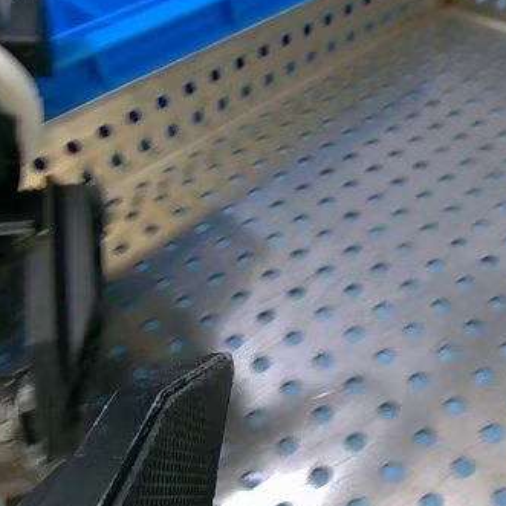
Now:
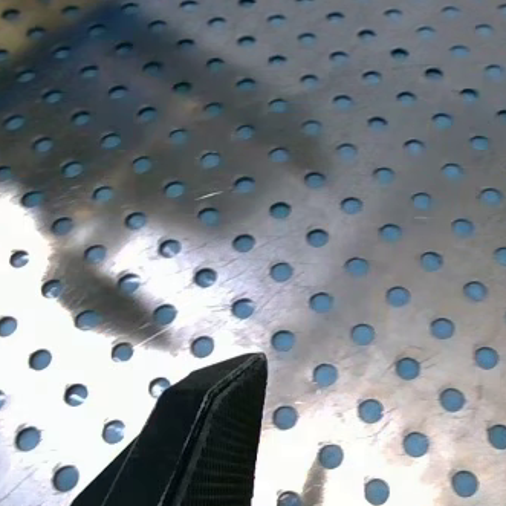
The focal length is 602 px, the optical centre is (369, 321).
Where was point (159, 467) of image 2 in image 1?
on the gripper
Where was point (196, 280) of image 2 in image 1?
[315, 480]
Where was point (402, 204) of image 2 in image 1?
[502, 406]
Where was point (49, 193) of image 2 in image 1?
hidden
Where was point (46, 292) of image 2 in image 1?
hidden
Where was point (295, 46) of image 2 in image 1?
[394, 256]
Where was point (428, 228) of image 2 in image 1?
out of view
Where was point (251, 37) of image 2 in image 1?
[355, 248]
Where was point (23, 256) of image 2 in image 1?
hidden
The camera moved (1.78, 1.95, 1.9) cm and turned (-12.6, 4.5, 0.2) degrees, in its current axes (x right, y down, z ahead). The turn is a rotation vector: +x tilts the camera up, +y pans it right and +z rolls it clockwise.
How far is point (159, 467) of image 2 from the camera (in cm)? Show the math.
In image 1: it moves with the camera, so can't triangulate
Depth by eye ~ 6.7 cm
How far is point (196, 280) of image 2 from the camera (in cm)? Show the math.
In image 1: (315, 480)
Lens distortion: small
Corrected for the turn = (315, 480) rotated by (12.6, -4.5, -0.2) degrees = (270, 345)
Shift in x = 270 - 196 = 74 px
Pixels from centre = 270 - 369 = -99 px
Depth = (focal length * move right - pixels from centre * move ahead) / shift = (602 * 1.78 - (-99) * 1.9) / 74 = (1071.56 - (-188.1)) / 74 = 1259.66 / 74 = 17.0 cm
